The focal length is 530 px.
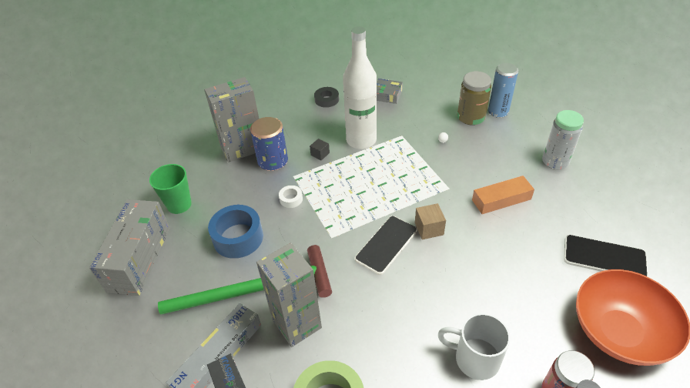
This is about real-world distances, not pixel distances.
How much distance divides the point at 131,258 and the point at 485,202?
72.0 cm

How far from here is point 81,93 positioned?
1.515 metres

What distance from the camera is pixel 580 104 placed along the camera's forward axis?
1386 millimetres

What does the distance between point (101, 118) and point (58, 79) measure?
271 mm

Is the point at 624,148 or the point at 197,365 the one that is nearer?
the point at 197,365

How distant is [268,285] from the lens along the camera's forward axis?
0.858 m

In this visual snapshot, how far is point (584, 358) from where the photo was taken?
0.816 m

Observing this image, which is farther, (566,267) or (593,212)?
(593,212)

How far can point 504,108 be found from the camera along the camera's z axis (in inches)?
52.68

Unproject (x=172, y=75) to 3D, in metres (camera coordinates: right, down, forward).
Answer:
(-0.505, -0.347, 1.556)

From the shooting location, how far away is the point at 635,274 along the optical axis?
962 millimetres

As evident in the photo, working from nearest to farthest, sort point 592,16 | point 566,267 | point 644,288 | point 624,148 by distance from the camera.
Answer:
point 644,288
point 566,267
point 624,148
point 592,16

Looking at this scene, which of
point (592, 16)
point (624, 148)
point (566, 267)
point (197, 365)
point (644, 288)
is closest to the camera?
point (197, 365)

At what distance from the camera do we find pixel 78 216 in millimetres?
1191

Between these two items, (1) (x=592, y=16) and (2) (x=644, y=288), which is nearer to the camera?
(2) (x=644, y=288)

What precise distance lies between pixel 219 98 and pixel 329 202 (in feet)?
1.097

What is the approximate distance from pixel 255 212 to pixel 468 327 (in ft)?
1.602

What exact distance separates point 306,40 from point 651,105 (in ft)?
3.245

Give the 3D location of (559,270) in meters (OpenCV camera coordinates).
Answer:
(0.421, 0.150, 1.039)

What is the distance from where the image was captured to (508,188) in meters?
1.147

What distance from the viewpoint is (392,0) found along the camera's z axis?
1.808 metres

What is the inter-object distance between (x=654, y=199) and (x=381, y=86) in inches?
27.80

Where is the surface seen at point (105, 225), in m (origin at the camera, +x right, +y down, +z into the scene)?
(-0.528, 0.069, 1.171)
